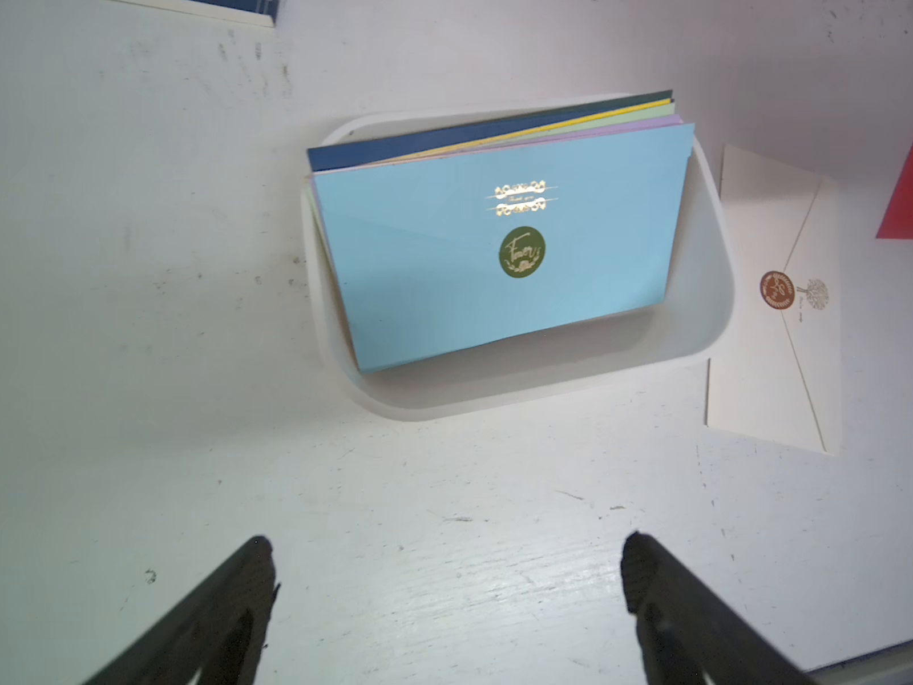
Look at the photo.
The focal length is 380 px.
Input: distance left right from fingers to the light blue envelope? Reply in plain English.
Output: It's 13 mm right.
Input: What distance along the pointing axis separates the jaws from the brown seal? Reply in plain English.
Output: 224 mm in the pointing direction.
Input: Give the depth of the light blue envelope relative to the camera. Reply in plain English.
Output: That's 221 mm.
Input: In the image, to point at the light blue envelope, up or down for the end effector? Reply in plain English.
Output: Up in the wrist-cam view.
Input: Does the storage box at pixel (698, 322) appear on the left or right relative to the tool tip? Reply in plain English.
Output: Pretty sure it's right.
